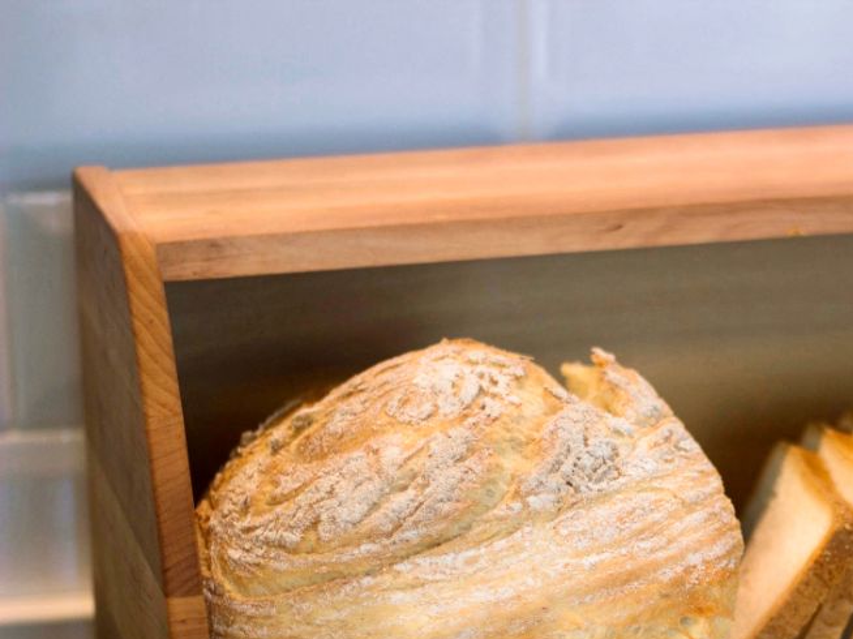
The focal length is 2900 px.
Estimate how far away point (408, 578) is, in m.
0.94
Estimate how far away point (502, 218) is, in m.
0.99
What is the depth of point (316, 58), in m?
1.11
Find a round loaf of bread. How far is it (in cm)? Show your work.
Pixel: (468, 552)
Edges: (205, 566), (736, 534)
Size in pixels = sqrt((736 - 205)^2 + (566 - 534)^2) = 532 px
Physical size ≈ 17.4 cm
Distance from the camera = focal length * physical size / size in pixels = 2900 * 17.4 / 532 = 94.8 cm
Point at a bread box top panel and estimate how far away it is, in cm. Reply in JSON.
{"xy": [639, 193], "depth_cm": 102.4}
